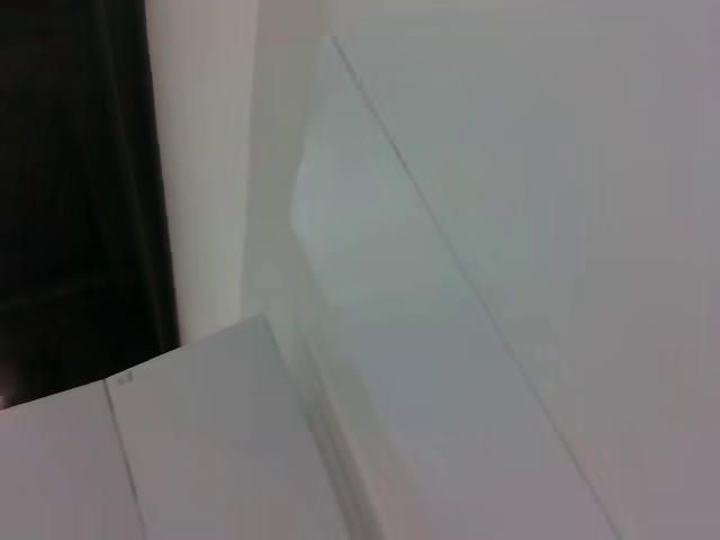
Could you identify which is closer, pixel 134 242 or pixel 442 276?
pixel 442 276

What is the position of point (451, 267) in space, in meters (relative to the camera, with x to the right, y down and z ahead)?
(0.080, -0.005, 0.648)

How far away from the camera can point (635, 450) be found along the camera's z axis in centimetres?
48.0

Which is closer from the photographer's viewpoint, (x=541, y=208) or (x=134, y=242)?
(x=541, y=208)

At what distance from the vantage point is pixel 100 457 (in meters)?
1.387

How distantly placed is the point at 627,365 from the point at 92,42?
2629 millimetres

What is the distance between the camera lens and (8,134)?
2961 mm

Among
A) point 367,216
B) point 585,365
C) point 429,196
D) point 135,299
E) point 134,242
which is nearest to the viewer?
point 585,365

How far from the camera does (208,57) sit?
1497 millimetres

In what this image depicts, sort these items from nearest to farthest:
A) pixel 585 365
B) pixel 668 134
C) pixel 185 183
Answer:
pixel 668 134 < pixel 585 365 < pixel 185 183

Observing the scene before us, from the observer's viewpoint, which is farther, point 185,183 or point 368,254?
point 185,183

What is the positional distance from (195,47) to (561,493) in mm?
1372

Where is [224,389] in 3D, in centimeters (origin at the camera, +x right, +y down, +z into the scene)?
(-29.7, 24.4, 141.6)

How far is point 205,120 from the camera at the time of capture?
1716mm

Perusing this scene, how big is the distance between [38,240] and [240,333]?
2659 millimetres

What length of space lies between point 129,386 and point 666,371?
1243mm

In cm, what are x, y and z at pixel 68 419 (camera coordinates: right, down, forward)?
(-62.2, 30.5, 142.7)

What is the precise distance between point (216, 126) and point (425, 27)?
1.112 metres

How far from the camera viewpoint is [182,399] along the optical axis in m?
1.420

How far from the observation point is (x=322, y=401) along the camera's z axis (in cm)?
137.0

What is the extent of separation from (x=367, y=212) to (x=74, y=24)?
2.186 metres

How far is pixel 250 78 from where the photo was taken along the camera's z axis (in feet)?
4.019

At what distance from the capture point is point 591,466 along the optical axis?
0.530 m
